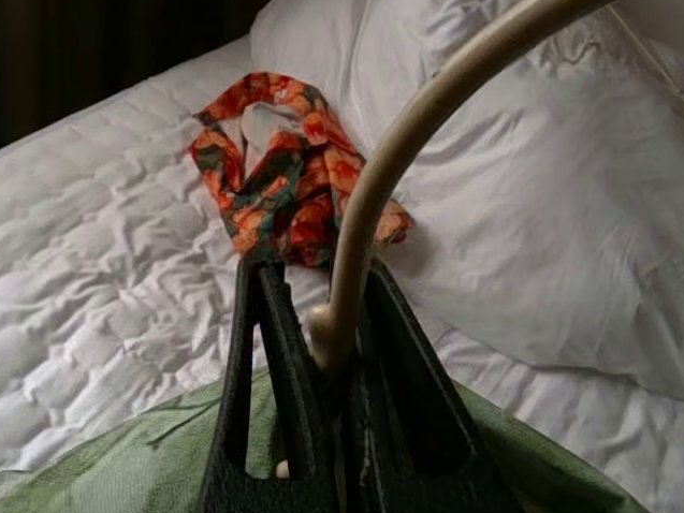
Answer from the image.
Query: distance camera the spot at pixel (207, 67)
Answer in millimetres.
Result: About 1345 mm.
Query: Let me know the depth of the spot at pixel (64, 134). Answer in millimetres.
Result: It's roughly 1060 mm from the lens.
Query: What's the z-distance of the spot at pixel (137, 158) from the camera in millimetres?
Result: Depth: 1071 mm.
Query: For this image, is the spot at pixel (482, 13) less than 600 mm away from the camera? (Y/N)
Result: N
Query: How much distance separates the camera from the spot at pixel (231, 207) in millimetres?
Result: The depth is 1027 mm.
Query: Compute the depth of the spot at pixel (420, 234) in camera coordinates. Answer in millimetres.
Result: Depth: 991 mm.
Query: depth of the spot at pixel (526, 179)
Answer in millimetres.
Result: 953 mm, roughly.
